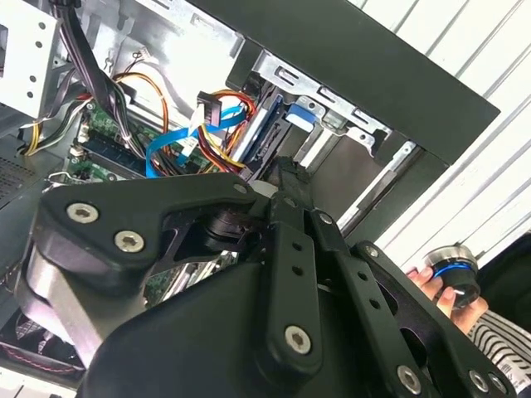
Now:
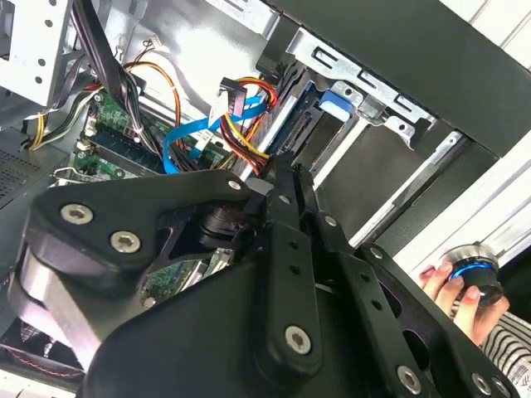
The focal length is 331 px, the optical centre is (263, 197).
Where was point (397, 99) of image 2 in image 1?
[355, 113]
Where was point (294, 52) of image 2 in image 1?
[259, 71]
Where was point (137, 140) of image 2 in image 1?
[127, 146]
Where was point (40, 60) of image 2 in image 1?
[31, 77]
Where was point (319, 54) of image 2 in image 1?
[281, 72]
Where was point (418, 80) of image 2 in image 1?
[371, 96]
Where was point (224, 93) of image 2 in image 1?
[201, 105]
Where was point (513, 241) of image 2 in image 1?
[492, 243]
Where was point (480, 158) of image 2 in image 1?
[433, 166]
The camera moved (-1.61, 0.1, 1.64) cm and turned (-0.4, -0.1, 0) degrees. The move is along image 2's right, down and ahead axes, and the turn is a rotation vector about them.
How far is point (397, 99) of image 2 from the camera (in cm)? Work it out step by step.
Same point in image 1: (355, 113)
Lens distortion: small
With the camera's turn undone = (355, 113) rotated by (0.4, 0.1, 0) degrees = (356, 110)
Parallax in x = 356 - 397 = -41 px
Pixels from centre = 356 - 263 = 93 px
Depth = (focal length * move right - pixels from centre * move ahead) / parallax = (331 * (-1.61) - 93 * 1.64) / (-41) = (-532.91 - 152.52) / (-41) = -685.43 / (-41) = 16.7 cm
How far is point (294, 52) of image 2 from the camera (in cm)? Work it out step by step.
Same point in image 1: (259, 71)
Lens distortion: small
With the camera's turn undone = (259, 71) rotated by (0.4, 0.1, 0) degrees = (260, 68)
Parallax in x = 260 - 294 = -34 px
Pixels from centre = 260 - 263 = -3 px
Depth = (focal length * move right - pixels from centre * move ahead) / parallax = (331 * (-1.61) - (-3) * 1.64) / (-34) = (-532.91 - (-4.92)) / (-34) = -527.99 / (-34) = 15.5 cm
